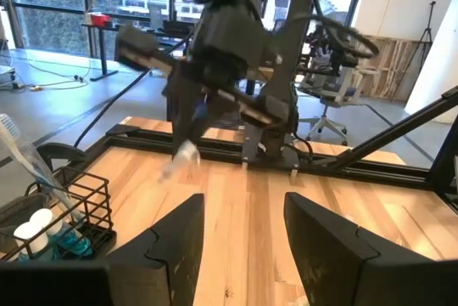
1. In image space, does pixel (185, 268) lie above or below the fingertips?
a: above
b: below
b
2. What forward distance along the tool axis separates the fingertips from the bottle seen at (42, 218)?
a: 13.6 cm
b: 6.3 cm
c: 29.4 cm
a
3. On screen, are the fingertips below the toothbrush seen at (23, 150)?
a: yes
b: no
a
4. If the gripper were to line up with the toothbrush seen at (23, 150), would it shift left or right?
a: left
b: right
a
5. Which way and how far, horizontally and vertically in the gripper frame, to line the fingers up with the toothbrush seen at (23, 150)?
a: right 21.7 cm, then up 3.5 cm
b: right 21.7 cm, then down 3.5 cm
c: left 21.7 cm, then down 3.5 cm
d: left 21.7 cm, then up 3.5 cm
c
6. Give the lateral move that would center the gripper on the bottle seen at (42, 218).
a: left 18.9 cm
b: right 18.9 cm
a
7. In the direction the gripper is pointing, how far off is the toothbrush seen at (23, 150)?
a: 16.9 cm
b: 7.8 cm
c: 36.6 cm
a
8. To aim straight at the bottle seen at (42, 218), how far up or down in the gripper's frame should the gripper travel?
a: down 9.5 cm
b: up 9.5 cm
a
